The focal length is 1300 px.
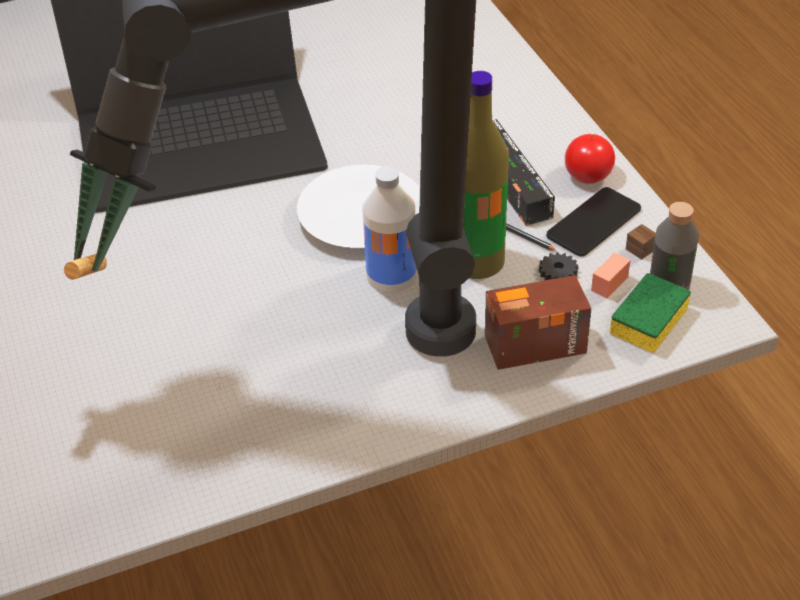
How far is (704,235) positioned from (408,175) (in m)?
1.05

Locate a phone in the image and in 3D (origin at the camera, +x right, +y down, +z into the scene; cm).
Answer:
[593,221], at (27.1, -11.0, 182.5)

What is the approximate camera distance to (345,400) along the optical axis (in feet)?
5.29

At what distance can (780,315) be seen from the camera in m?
2.58

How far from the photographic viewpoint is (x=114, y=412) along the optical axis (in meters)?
1.61

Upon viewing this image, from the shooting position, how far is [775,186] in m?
2.87

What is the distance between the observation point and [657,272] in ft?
5.60

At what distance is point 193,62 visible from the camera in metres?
2.03

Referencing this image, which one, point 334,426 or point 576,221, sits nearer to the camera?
point 334,426

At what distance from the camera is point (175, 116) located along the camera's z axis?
6.633 feet

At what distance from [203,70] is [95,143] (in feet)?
2.09

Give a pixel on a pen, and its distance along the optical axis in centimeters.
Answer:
(530, 237), 180.6 centimeters

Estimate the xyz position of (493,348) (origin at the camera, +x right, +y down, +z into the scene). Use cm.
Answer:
(11.8, 6.1, 164.2)

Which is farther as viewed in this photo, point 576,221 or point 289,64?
point 289,64

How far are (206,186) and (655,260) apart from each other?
65.8 centimetres

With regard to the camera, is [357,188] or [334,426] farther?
[357,188]

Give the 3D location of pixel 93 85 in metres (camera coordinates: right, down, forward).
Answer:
(-0.474, -0.332, 2.013)

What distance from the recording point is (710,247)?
273.3 cm

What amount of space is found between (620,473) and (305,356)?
861 mm
